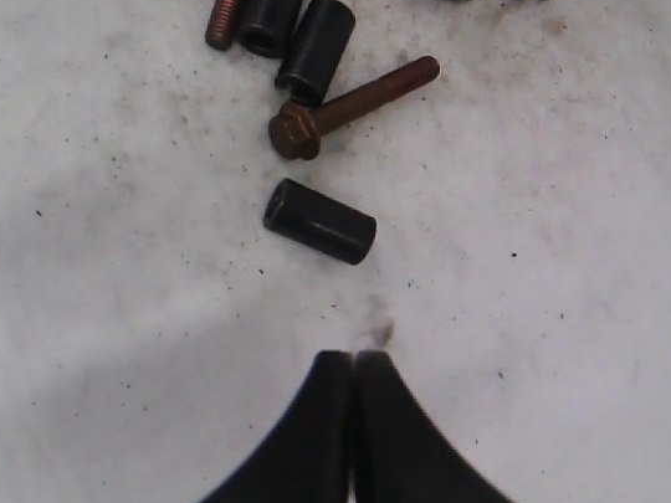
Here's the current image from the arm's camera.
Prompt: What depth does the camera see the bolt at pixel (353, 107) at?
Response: approximately 0.210 meters

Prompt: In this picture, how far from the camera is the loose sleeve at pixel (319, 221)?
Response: approximately 0.194 meters

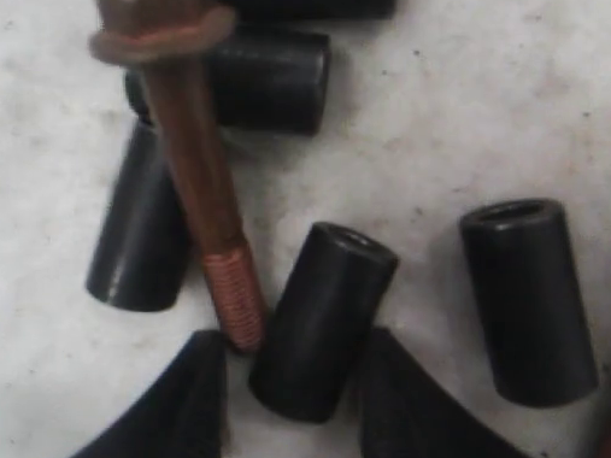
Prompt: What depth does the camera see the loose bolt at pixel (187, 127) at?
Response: approximately 0.087 meters

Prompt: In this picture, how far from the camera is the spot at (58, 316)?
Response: approximately 0.119 meters

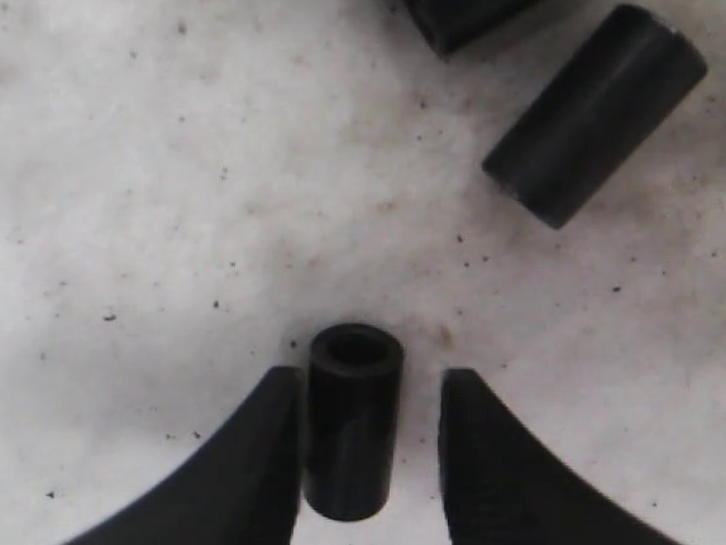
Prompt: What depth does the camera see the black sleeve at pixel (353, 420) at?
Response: approximately 0.112 meters

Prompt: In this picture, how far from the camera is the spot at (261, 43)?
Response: approximately 0.098 meters

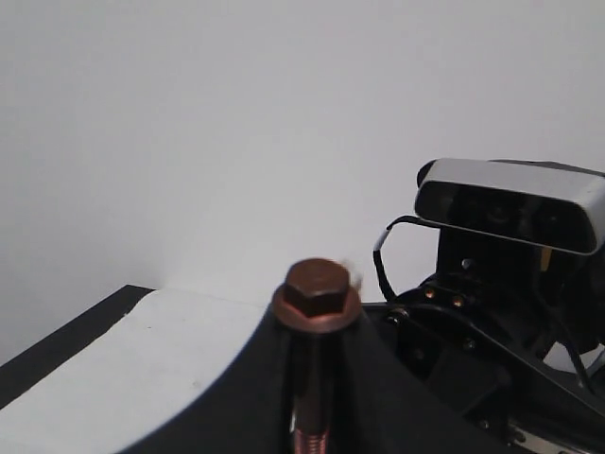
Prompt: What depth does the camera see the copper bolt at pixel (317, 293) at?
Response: approximately 0.093 meters

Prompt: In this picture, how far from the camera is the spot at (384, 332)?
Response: approximately 0.191 meters

